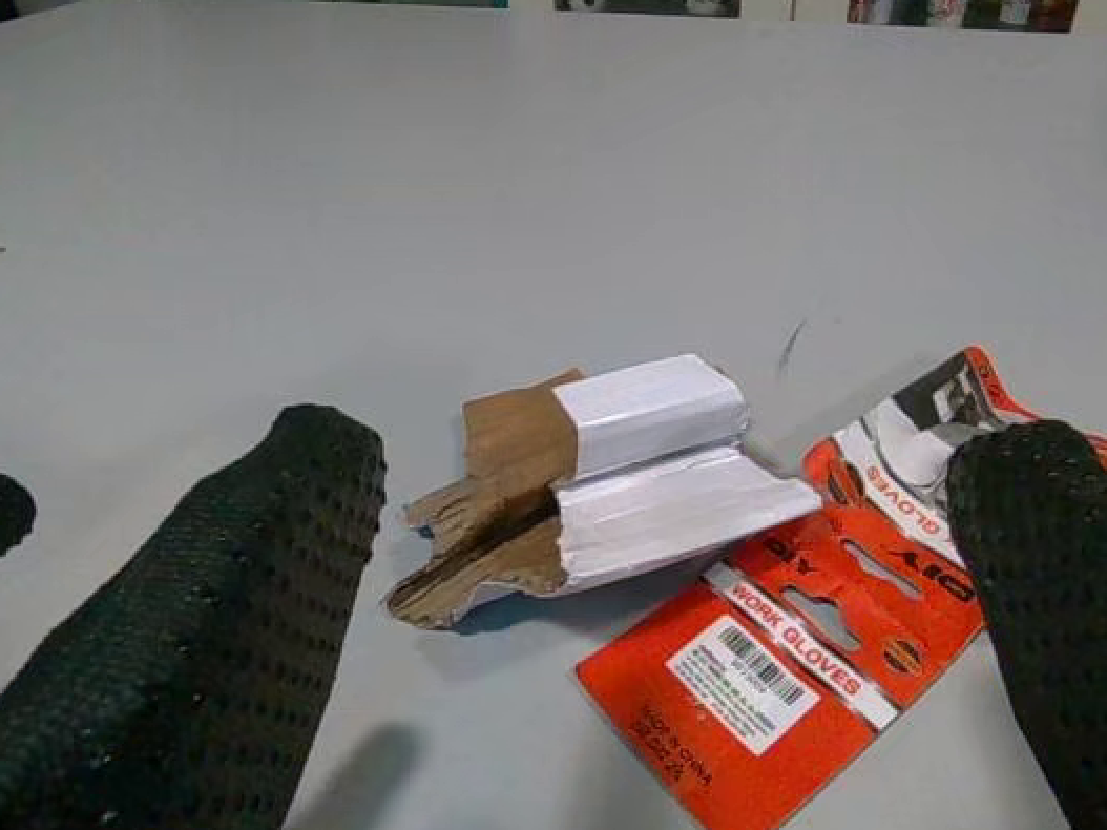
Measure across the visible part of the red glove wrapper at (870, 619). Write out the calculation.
Physical size ≈ 5.2 cm
Edge pixels: (783, 526), (931, 684)
Size in the image = √((931 - 783)² + (684 - 526)²) = 216 px
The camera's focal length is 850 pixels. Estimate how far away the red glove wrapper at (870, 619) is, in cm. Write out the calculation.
Distance = focal length · physical size / size in the image = 850 · 5.2 / 216 = 20.5 cm
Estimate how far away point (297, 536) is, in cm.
7.6
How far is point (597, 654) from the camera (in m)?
0.20
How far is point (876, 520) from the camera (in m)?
0.22
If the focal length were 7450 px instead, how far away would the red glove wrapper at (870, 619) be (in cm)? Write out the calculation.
Distance = focal length · physical size / size in the image = 7450 · 5.2 / 216 = 179.4 cm
